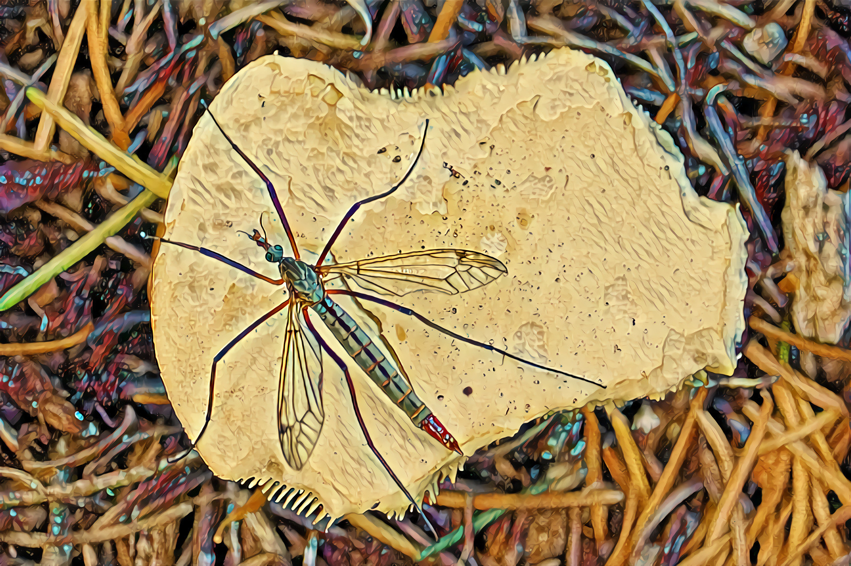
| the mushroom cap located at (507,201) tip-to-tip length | 5.2 cm. |
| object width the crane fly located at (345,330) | 3.6 cm. |
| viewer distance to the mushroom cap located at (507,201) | 5.4 cm. |
